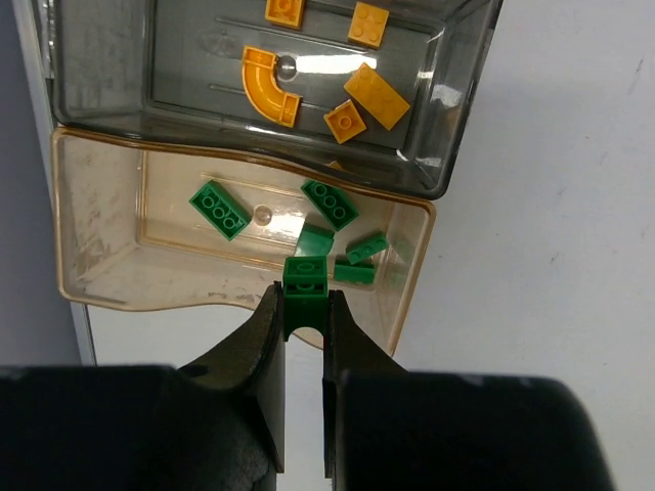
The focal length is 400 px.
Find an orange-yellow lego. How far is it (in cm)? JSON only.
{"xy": [369, 19], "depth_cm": 18.7}
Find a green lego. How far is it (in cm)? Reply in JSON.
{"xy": [215, 204], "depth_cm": 22.3}
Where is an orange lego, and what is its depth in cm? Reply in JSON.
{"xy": [366, 87], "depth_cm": 19.7}
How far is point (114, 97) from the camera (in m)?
0.187
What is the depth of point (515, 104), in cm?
20.6
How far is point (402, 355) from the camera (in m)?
0.263
